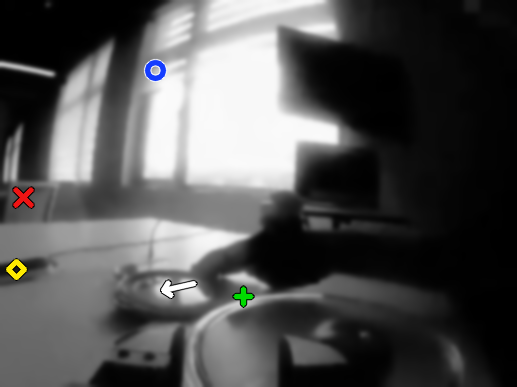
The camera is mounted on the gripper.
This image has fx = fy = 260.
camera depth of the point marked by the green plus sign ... 35cm.
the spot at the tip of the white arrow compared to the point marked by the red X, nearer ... The spot at the tip of the white arrow.
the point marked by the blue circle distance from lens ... 203cm.
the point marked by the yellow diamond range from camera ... 25cm.
